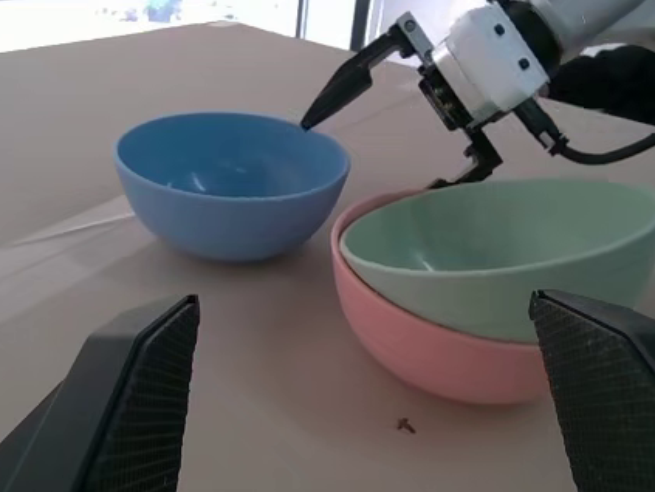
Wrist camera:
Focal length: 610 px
Depth estimate for the tape strip @ (x=2, y=271), please.
A) 20.4 cm B) 12.2 cm C) 57.1 cm D) 34.1 cm
Answer: D)
What depth does the camera see pixel (x=567, y=37) at?
A) 24.1 cm B) 33.7 cm
Answer: B)
Say the depth of pixel (x=141, y=266).
A) 16.7 cm B) 35.4 cm
Answer: B)
How far back from the lens is pixel (x=590, y=378)?
A) 8.4 cm B) 31.1 cm C) 16.1 cm D) 4.4 cm
Answer: A)
Report the depth difference of pixel (x=98, y=311) with respect to pixel (x=155, y=441).
A) 12.4 cm B) 24.0 cm
Answer: B)
